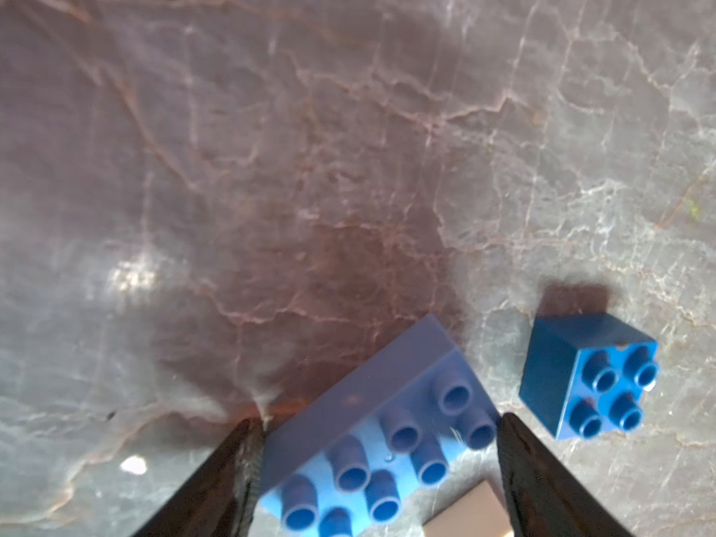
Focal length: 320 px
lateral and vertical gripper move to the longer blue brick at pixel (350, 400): left by 1 cm; up by 1 cm
